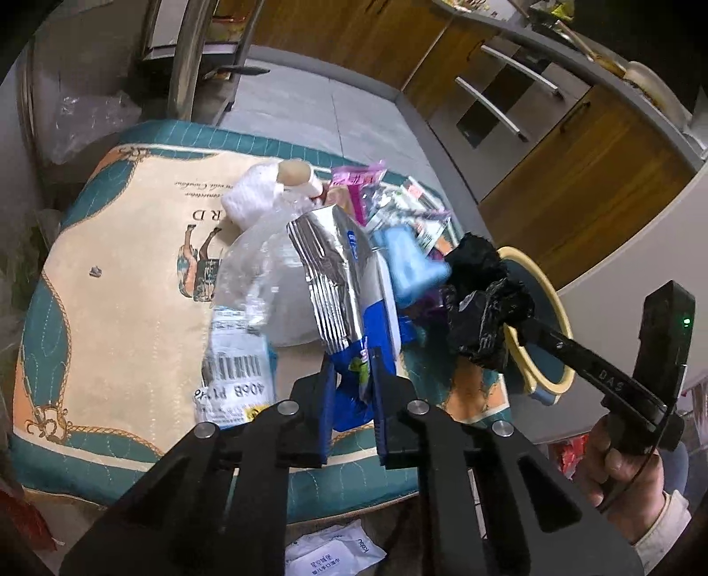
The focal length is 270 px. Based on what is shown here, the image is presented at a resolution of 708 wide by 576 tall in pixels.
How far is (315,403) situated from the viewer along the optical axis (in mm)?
81

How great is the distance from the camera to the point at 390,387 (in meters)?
0.09

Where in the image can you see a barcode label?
[239, 355]

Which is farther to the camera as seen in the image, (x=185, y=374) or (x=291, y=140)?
(x=291, y=140)

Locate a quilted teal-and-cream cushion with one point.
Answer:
(124,284)

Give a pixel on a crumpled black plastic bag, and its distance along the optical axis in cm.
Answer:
[482, 301], 19.6 cm

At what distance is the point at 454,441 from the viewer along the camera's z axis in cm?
6.2

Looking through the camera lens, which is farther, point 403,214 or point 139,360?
point 403,214

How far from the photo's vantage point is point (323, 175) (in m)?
0.33

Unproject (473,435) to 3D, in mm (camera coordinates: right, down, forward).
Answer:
(37, 44, 68)

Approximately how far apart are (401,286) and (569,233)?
60.3 cm

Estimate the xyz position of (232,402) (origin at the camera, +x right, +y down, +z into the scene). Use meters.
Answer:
(-0.063, 0.060, 0.127)

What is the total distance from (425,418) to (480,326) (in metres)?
0.14

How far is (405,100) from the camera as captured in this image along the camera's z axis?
1.29m

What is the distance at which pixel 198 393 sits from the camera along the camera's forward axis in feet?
0.41

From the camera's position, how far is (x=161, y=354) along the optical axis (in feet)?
0.51

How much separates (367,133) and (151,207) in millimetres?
992

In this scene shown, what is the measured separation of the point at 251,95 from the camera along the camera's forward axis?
800mm

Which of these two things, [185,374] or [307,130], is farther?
[307,130]

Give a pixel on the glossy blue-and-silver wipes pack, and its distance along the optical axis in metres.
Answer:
[341,284], 0.114 metres

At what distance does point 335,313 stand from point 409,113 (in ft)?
5.02
